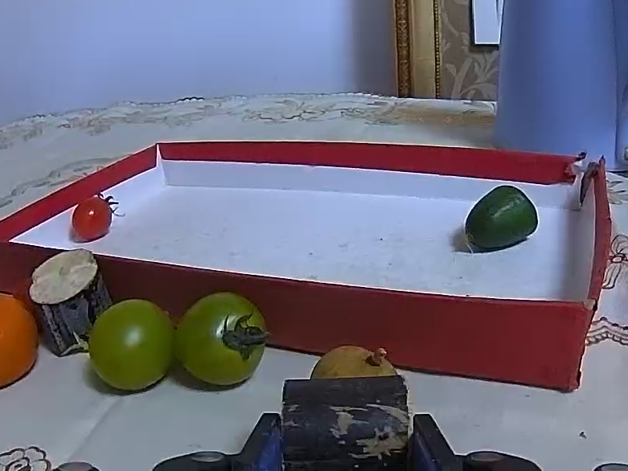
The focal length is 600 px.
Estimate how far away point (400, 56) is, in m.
0.956
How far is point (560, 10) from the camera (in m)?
0.407
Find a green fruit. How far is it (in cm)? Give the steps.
Pixel: (131, 338)
Opposite edges: (131, 300), (131, 391)
Span in the image = 391 - 300 = 91 px
True span ≈ 3.4 cm
Depth = focal length * true span / span in the image = 600 * 3.4 / 91 = 22.4 cm
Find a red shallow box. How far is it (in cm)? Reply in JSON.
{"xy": [345, 240], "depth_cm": 33.3}
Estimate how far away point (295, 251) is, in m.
0.325
